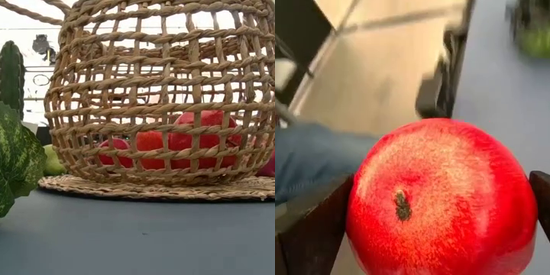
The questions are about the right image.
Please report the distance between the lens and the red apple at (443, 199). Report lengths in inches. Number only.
3.1
